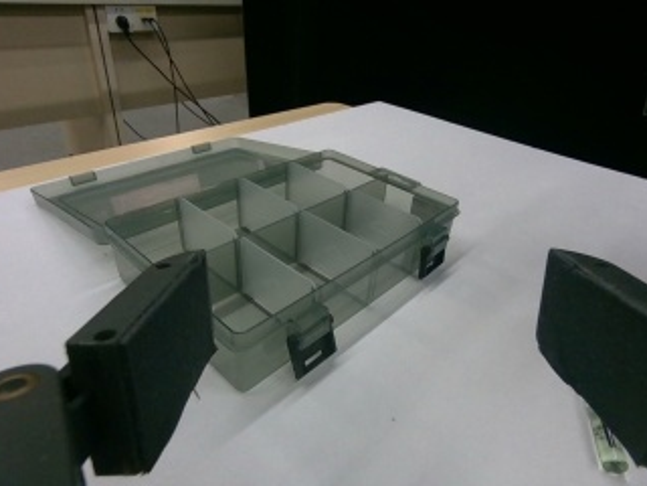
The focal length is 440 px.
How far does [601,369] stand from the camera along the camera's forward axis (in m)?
0.07

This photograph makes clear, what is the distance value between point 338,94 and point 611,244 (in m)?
1.01

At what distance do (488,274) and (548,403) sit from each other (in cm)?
10.8

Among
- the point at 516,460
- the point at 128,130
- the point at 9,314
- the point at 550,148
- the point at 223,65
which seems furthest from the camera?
the point at 223,65

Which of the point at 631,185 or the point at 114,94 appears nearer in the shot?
the point at 631,185

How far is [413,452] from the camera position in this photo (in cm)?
18.9

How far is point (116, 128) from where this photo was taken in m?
1.59

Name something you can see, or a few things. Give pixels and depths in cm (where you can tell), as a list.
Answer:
- box [278,244]
- vial [607,448]: 19.2 cm

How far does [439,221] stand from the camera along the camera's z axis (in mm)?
290

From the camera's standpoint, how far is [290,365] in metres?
0.23

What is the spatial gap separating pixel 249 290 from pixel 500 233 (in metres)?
0.21

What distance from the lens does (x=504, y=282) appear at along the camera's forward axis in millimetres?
298

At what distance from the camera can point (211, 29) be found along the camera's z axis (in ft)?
5.51

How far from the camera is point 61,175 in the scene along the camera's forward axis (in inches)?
17.10

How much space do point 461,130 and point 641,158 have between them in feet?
1.48

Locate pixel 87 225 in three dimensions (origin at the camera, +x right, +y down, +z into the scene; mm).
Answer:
(-154, -11, 294)

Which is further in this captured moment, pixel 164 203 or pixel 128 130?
pixel 128 130

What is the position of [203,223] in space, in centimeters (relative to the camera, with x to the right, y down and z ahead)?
(-7.4, -1.2, 27.4)
